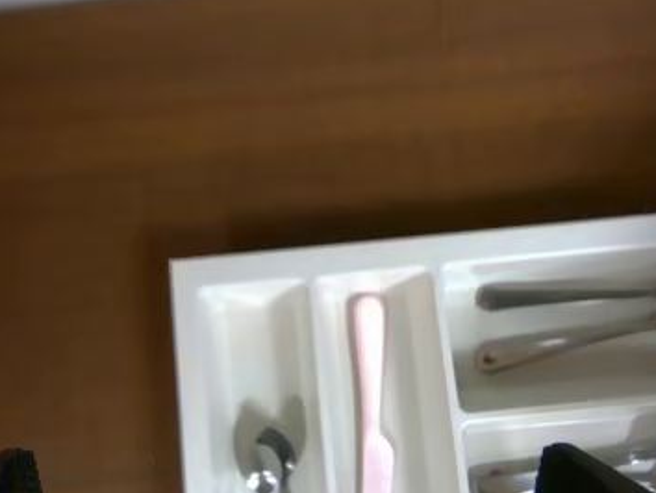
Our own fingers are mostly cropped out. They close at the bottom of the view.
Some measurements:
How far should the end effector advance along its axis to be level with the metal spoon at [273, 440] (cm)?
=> 25 cm
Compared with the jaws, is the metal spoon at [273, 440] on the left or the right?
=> left
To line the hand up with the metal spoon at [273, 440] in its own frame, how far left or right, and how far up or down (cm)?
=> left: 1 cm; down: 22 cm
